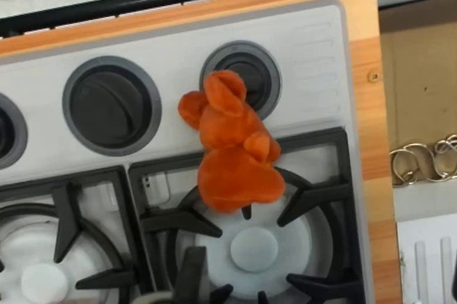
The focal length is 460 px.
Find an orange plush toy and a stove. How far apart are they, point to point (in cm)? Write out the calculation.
Orange plush toy: pixel (240, 180), depth ~ 23.8 cm
Stove: pixel (43, 146), depth ~ 28.2 cm
Gap across the image ~ 12.5 cm
Depth gap = 28.2 - 23.8 = 4.4 cm
Total distance = sqrt(gap across the image**2 + depth gap**2) = sqrt(12.5**2 + 4.4**2) = 13.3 cm
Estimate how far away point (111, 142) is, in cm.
27.1
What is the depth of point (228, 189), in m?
0.240
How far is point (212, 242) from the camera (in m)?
0.295
